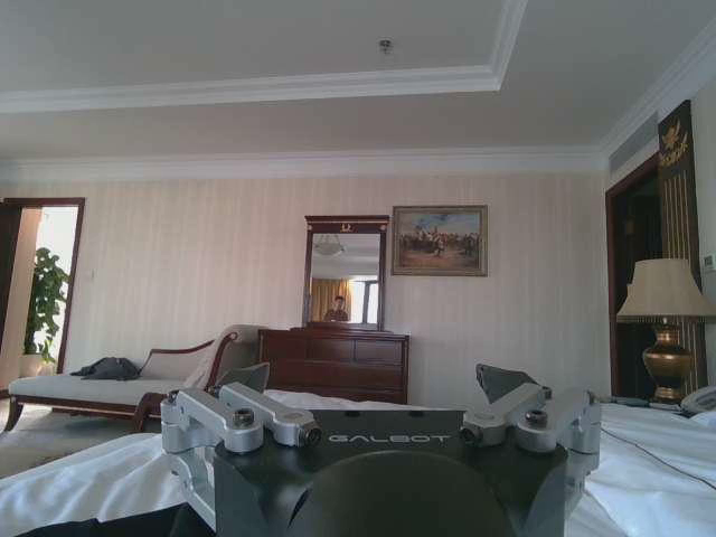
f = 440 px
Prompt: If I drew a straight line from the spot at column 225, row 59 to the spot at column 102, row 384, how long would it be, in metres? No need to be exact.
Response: 2.5 meters

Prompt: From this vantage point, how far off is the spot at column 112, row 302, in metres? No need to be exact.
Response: Its depth is about 4.0 meters.

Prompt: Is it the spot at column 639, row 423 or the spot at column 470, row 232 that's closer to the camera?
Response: The spot at column 639, row 423 is closer to the camera.

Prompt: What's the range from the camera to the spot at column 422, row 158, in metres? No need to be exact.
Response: The spot at column 422, row 158 sits about 3.8 meters away.

